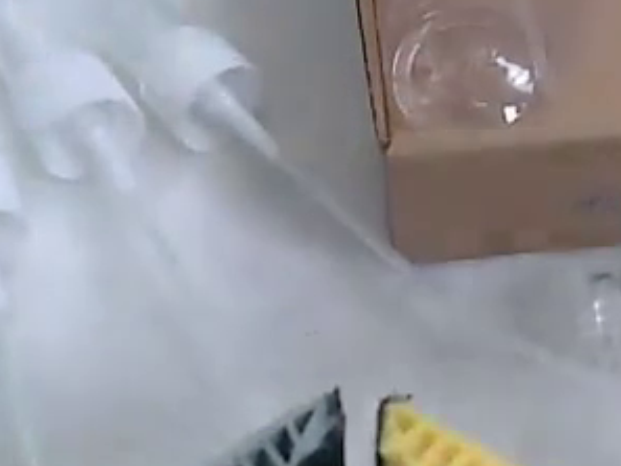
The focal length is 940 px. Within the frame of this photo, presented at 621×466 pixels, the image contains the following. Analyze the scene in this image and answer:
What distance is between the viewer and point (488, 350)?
0.20m

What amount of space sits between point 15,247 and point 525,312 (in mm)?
116

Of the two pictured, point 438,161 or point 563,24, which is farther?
point 563,24

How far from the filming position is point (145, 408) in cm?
20.5

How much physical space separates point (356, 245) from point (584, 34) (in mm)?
84

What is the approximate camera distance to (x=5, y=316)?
0.22 m

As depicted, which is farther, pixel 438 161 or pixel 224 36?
pixel 224 36

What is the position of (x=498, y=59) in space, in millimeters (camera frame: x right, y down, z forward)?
(48, -45, 239)

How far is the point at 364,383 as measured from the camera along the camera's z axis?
203 mm

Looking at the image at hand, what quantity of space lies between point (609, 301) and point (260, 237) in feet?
0.26

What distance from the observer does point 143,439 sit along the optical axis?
202 mm

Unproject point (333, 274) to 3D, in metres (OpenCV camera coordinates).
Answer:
(0.005, 0.009, 0.211)

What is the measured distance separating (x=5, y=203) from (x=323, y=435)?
13.3 cm

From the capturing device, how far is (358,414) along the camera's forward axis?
0.655ft

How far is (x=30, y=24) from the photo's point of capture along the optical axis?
0.25 m

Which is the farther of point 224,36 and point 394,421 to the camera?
point 224,36

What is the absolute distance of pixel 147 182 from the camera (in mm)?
226

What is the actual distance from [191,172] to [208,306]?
0.110 ft

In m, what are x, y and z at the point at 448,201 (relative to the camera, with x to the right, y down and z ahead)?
(0.027, -0.006, 0.187)

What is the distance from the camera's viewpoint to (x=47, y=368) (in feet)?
0.69

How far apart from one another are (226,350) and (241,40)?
79 mm
